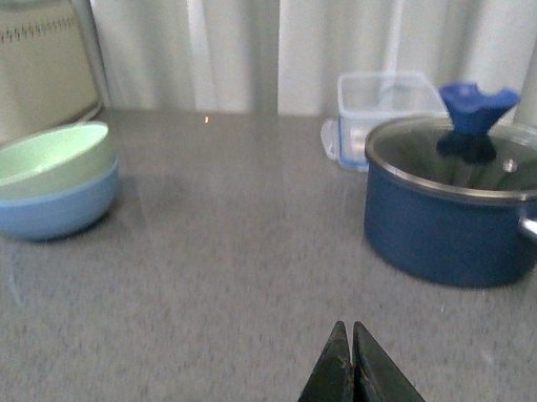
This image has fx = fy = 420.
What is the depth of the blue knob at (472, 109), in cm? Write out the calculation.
Actual span ≈ 4.5 cm
Opposite edges: (447, 109), (510, 109)
Apparent span = 510 - 447 = 63 px
Distance = focal length * actual span / apparent span = 420 * 4.5 / 63 = 30.0 cm
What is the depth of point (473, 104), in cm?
31.7
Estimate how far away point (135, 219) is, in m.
0.428
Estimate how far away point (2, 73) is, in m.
0.513
